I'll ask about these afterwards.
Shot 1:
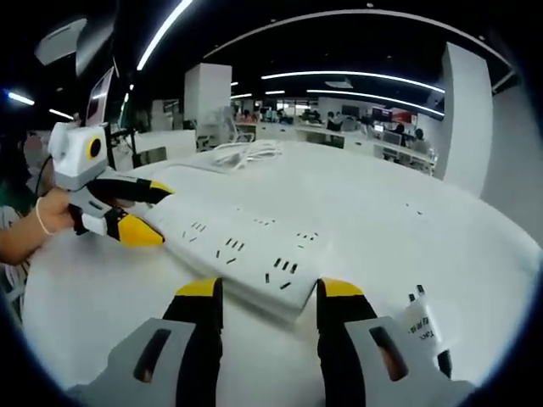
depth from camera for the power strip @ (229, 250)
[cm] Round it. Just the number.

14

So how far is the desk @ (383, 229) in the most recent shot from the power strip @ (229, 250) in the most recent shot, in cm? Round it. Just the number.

21

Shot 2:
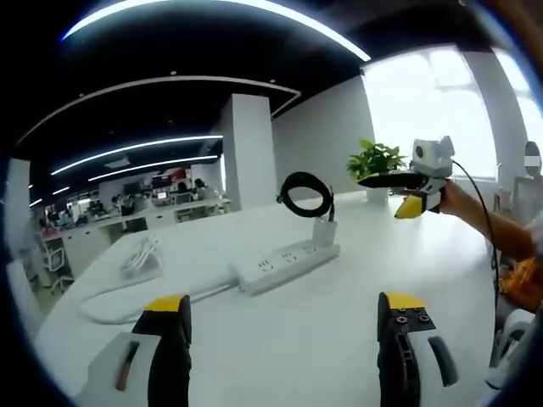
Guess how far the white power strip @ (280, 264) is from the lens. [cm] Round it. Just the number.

27

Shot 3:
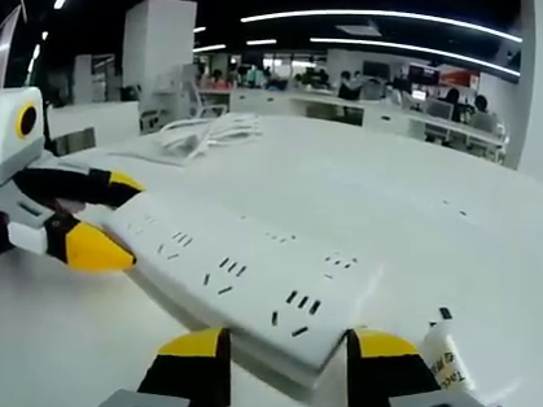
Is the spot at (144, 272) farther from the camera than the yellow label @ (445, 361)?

yep

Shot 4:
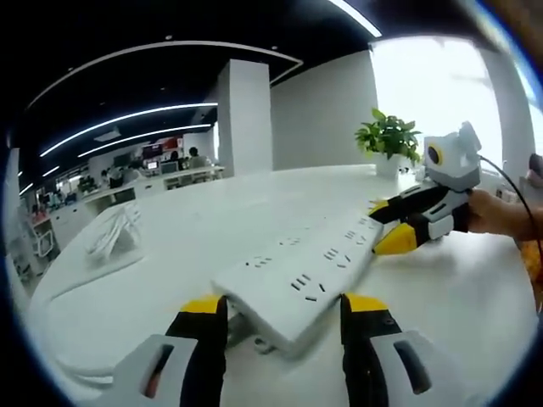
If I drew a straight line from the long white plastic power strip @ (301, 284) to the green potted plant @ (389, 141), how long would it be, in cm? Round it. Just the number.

88

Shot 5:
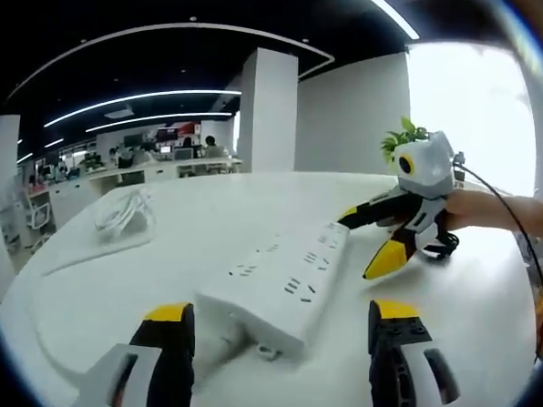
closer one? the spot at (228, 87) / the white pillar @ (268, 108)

white pillar @ (268, 108)

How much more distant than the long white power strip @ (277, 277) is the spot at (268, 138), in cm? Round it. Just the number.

280

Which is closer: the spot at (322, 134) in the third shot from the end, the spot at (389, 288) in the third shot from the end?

spot at (389, 288) in the third shot from the end

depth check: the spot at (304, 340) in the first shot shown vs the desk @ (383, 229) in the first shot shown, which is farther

desk @ (383, 229) in the first shot shown

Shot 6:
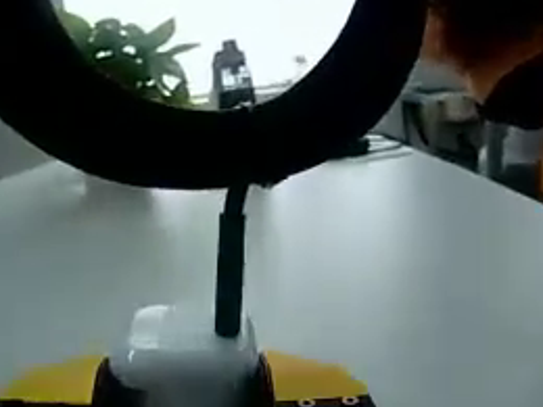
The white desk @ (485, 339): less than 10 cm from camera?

nope

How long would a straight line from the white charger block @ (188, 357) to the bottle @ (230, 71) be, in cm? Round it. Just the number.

73

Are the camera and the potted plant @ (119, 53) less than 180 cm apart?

yep

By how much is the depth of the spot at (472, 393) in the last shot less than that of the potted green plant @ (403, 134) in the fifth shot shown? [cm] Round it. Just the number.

55

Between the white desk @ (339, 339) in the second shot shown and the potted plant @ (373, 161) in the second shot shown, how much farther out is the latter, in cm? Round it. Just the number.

71

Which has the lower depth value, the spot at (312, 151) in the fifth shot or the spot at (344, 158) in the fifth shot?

spot at (344, 158) in the fifth shot

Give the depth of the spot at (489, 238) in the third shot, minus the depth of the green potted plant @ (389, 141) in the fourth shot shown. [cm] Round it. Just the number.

-46

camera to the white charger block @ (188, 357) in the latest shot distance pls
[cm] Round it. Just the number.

10

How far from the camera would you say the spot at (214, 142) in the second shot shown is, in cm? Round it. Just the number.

473

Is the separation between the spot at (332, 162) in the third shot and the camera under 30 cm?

nope

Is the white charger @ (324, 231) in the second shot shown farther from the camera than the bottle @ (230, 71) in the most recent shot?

nope

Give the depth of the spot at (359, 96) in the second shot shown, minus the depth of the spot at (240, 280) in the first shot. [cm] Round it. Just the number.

194

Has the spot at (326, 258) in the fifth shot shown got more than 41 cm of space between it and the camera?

nope

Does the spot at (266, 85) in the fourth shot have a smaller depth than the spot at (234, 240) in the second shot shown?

nope

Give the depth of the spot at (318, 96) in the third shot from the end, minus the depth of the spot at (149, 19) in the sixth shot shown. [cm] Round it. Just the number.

37

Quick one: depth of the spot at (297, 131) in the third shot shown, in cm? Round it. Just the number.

73

